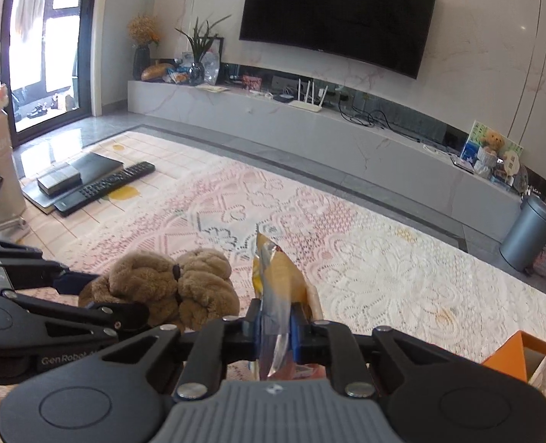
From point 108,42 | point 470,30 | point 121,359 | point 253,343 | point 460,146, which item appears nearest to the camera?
point 121,359

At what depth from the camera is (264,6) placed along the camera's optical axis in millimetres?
1500

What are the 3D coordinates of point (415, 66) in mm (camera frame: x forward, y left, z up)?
(1325, -806, 912)

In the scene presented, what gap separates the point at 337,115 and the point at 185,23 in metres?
1.471

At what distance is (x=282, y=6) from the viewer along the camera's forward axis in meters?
1.459

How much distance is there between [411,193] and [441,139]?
0.444 metres

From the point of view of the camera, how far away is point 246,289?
1.125ft

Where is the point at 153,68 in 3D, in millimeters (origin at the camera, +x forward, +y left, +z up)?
(1954, 978, 1263)

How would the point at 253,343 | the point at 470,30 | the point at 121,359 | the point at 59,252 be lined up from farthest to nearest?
1. the point at 470,30
2. the point at 59,252
3. the point at 253,343
4. the point at 121,359

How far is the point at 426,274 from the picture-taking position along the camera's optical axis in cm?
41.1

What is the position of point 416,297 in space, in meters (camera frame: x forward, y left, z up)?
(0.367, -0.209, -0.108)

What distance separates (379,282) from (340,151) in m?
1.382

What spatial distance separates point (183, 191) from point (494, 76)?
1.831 metres

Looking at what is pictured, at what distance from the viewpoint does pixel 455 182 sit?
1.396 m

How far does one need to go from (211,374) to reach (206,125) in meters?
2.089

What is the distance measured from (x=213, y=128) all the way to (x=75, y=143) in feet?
3.384

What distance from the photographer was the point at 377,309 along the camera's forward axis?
0.343m

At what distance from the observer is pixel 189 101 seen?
6.291ft

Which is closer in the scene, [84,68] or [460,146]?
[460,146]

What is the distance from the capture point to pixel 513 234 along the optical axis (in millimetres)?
1213

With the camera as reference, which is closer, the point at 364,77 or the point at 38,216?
the point at 38,216

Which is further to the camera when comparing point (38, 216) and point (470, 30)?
point (470, 30)

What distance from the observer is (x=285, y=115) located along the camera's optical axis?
1.683 m
